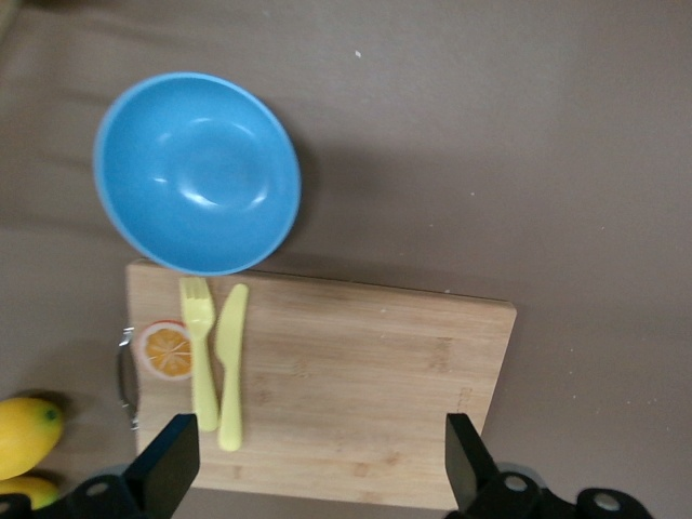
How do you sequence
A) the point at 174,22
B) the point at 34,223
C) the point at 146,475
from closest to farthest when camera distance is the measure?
1. the point at 146,475
2. the point at 174,22
3. the point at 34,223

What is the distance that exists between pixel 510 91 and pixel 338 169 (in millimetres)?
141

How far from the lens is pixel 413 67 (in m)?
0.30

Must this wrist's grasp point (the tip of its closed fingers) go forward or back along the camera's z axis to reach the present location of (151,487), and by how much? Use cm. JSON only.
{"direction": "back", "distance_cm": 4.8}

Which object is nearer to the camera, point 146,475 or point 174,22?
point 146,475

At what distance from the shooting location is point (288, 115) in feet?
1.03

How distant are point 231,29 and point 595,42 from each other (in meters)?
0.26

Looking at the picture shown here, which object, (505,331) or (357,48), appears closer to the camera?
(357,48)

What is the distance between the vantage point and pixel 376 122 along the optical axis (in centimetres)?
31.8

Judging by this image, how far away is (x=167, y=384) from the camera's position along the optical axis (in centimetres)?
38.0

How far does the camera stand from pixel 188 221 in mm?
317

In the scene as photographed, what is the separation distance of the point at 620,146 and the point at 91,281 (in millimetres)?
449

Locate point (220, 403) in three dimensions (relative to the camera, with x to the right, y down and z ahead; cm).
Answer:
(-12.0, 12.9, 38.7)

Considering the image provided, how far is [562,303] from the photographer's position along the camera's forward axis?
1.217 feet

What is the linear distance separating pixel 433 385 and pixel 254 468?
198 millimetres

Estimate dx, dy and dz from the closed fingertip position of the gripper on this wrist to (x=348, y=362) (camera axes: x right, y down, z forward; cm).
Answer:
(1.0, 2.6, 21.0)

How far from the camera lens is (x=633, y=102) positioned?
0.32 metres

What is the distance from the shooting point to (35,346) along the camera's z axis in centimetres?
38.0

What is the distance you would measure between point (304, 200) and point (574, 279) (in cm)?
24.3

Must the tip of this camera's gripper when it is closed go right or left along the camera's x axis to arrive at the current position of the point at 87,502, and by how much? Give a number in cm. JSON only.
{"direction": "left", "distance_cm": 5.2}

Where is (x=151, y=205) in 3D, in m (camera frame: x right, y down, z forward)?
(-0.144, -0.042, 0.304)

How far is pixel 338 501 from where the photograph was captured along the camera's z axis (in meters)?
0.44

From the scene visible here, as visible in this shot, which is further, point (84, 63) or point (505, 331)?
point (505, 331)

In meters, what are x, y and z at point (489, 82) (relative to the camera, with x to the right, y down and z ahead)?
(0.104, -0.135, 0.309)

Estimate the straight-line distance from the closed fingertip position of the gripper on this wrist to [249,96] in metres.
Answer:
0.20

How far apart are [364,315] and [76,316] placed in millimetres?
257

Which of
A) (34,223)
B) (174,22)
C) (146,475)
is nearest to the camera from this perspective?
(146,475)
